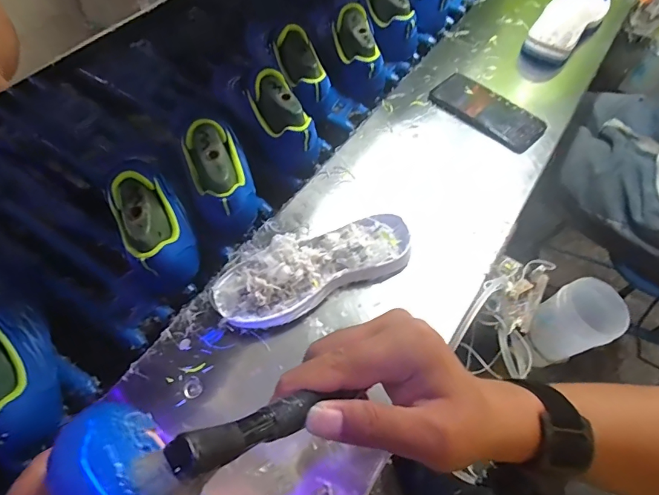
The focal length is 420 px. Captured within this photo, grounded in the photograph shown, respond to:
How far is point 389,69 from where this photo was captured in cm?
72.5

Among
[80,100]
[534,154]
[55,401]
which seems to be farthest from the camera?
[80,100]

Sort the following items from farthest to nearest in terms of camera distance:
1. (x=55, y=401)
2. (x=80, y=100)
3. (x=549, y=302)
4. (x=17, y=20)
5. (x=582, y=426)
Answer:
(x=17, y=20) > (x=80, y=100) > (x=549, y=302) > (x=55, y=401) > (x=582, y=426)

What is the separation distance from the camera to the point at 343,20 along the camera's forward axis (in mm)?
630

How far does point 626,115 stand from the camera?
807 mm

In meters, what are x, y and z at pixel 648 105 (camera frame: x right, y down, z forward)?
(0.602, -0.268, 0.789)

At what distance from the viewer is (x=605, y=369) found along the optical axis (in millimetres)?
1138

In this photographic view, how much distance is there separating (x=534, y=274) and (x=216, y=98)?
494mm

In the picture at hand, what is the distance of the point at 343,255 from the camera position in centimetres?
43.5

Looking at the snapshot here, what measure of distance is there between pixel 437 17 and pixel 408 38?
11.7 centimetres

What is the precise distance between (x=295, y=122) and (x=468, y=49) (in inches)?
14.20

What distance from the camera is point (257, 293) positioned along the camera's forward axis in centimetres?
40.0

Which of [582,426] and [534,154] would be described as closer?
[582,426]

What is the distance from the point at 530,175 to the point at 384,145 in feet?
0.647

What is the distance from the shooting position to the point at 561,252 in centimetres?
124.3

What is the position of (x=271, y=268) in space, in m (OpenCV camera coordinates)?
(-0.057, 0.021, 0.413)

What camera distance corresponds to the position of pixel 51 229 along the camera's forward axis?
53.0 centimetres

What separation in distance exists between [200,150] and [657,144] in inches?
29.08

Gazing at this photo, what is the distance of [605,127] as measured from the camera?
76.6cm

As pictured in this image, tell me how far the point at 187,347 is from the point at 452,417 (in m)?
0.285

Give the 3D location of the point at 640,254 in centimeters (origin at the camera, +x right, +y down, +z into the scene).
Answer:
(50.4, 1.1, 67.6)

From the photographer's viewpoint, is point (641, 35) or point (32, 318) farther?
point (641, 35)

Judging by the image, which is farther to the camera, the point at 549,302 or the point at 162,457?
the point at 549,302
